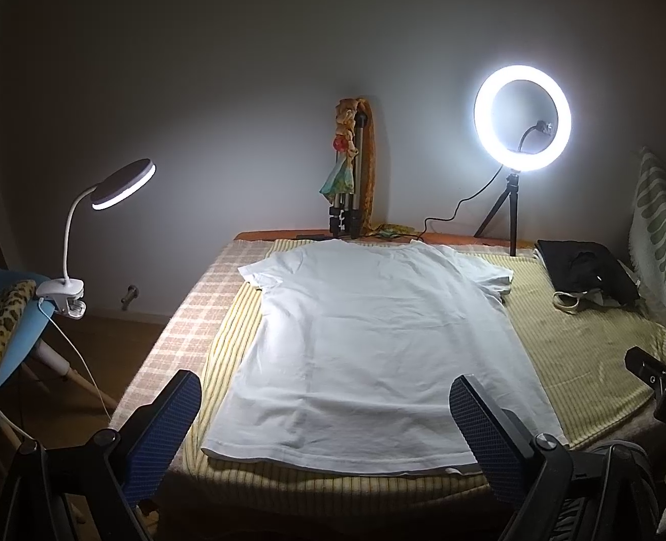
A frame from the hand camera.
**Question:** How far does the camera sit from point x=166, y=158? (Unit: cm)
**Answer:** Around 72.7 cm.

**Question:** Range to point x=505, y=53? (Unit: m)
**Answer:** Around 0.537 m.

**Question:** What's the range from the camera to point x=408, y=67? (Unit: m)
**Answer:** Around 0.599 m.

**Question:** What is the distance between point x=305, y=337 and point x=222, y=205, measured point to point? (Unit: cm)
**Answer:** Around 51.4 cm.

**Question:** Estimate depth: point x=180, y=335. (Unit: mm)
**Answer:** Around 454 mm.

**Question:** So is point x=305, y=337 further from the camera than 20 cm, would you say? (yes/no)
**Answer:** Yes.

